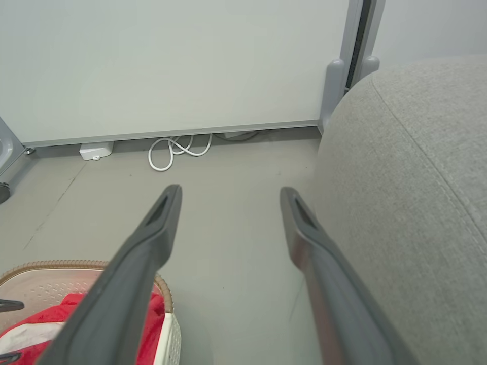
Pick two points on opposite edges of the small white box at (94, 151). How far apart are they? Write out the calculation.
Actual span ≈ 10.0 cm
Endpoints: (79, 152), (111, 150)
Span in pixels = √((111 - 79)² + (152 - 150)²) = 32 px
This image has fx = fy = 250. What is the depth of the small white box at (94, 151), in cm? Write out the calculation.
Distance = focal length × actual span / span in pixels = 250 × 10.0 / 32 = 78.1 cm
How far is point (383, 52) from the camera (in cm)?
56.6
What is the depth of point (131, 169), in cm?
75.2
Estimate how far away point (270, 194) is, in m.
0.625
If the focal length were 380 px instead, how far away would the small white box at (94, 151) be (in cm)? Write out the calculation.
Distance = focal length × actual span / span in pixels = 380 × 10.0 / 32 = 118.8 cm
